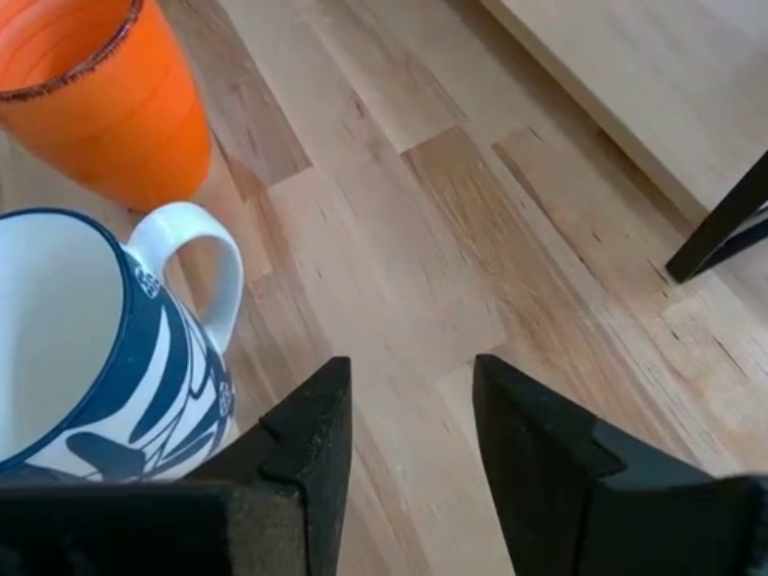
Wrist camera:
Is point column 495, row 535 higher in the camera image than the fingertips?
No
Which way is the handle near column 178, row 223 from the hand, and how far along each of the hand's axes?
7.2 centimetres to the left; 1.7 centimetres up; 6.9 centimetres forward
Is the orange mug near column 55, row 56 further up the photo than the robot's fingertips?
Yes
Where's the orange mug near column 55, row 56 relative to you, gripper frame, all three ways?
16.4 centimetres to the left; 7.4 centimetres up; 17.9 centimetres forward
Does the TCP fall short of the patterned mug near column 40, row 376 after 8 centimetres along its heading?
No
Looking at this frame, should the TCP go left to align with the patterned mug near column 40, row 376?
Yes
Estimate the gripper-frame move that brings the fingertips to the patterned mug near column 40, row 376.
12.2 centimetres to the left; 3.3 centimetres down; 5.7 centimetres forward
